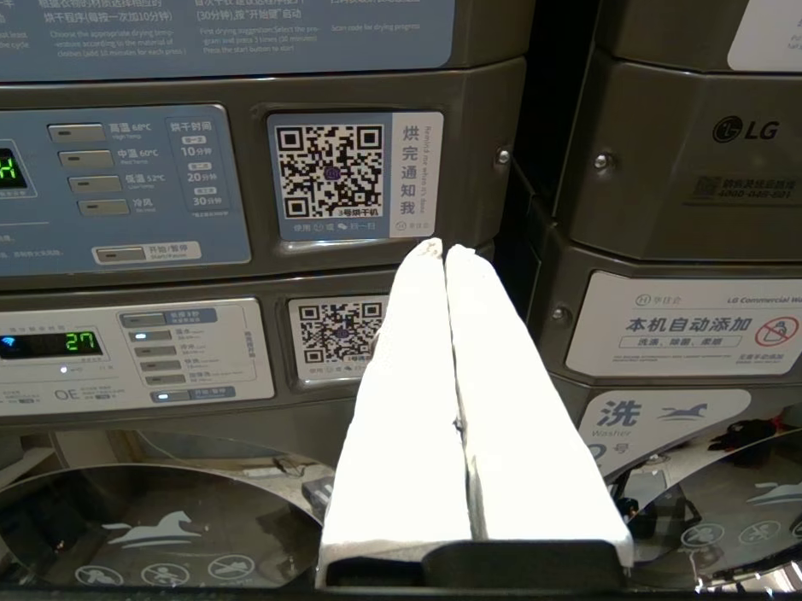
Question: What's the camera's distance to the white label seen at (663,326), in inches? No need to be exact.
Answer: It's 17 in away.

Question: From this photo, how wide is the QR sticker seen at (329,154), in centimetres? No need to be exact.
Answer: Approximately 6 cm.

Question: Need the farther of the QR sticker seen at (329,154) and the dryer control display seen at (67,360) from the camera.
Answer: The dryer control display is deeper.

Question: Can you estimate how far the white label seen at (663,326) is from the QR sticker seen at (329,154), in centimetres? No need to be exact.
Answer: Best guess: 29 cm.

